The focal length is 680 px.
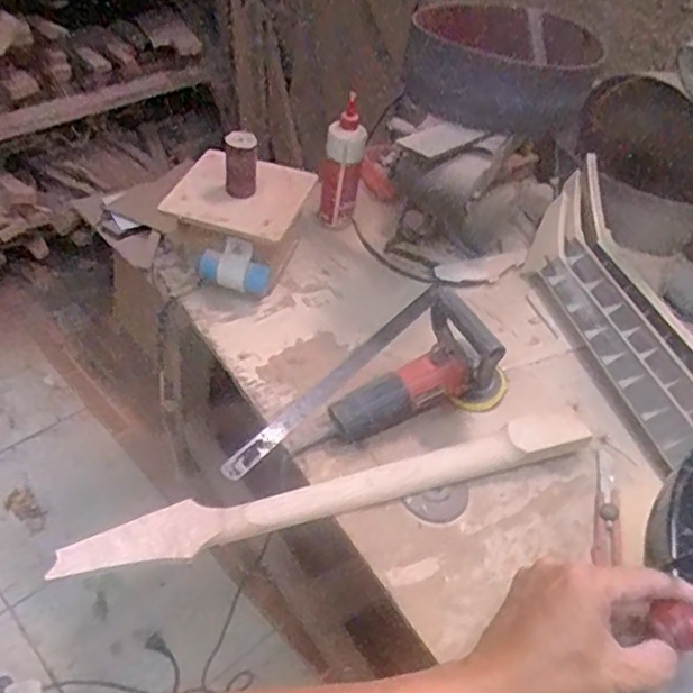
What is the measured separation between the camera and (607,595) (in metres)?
0.382

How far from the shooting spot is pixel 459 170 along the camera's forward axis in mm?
941

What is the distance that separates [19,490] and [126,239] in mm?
663

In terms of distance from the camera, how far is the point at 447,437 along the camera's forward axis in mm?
946

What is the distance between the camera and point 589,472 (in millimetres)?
905

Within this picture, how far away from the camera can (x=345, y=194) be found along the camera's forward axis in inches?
47.77

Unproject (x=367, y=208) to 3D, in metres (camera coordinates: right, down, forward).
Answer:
(0.038, -0.249, 1.232)

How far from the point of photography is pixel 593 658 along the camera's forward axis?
0.366m

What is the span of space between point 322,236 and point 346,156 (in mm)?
145

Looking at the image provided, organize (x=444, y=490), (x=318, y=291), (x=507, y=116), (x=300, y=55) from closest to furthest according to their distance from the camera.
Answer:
(x=444, y=490) < (x=507, y=116) < (x=318, y=291) < (x=300, y=55)

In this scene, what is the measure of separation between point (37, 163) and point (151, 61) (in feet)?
1.404

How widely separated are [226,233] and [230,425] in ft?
2.311

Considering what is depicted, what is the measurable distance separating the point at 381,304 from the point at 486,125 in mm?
313

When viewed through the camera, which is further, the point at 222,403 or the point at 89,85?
the point at 89,85

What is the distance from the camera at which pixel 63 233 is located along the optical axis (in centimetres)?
191.9

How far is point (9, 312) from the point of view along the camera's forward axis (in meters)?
1.904

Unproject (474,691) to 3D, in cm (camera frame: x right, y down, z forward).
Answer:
(6.9, 18.5, 35.7)

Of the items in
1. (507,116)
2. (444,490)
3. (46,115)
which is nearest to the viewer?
(444,490)

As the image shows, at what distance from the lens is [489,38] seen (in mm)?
1089

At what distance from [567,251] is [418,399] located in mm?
448

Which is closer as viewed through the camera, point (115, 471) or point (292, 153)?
point (115, 471)

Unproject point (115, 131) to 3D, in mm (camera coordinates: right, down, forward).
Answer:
(-678, -627, 1988)

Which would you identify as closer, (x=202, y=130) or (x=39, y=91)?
(x=39, y=91)
